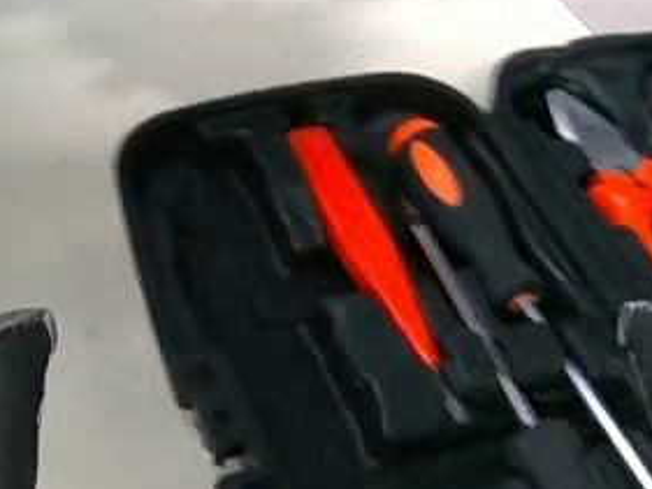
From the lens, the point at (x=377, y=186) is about 33 centimeters away.
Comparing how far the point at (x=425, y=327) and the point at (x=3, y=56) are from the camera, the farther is the point at (x=3, y=56).
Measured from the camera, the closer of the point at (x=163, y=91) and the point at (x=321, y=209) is the point at (x=321, y=209).
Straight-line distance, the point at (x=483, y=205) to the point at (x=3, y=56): 20 centimeters.
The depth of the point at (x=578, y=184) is 33 centimeters.
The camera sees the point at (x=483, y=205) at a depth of 32 centimeters.
